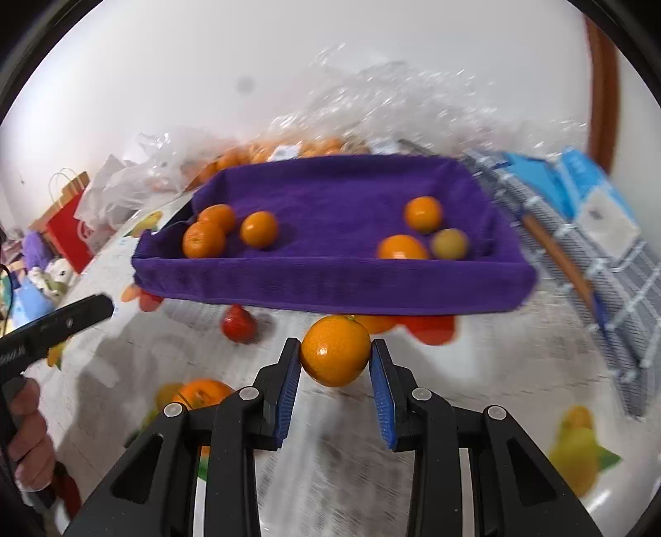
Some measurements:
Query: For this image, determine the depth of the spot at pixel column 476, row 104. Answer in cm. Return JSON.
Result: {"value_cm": 31.1}
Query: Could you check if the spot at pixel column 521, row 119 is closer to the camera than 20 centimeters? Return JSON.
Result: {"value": false}
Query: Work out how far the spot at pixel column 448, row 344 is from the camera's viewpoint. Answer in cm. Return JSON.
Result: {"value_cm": 14.5}
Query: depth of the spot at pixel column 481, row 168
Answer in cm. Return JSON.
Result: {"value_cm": 23.1}
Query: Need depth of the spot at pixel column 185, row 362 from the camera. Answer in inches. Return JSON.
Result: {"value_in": 6.0}
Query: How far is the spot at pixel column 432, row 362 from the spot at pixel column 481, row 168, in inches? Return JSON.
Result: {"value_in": 8.8}
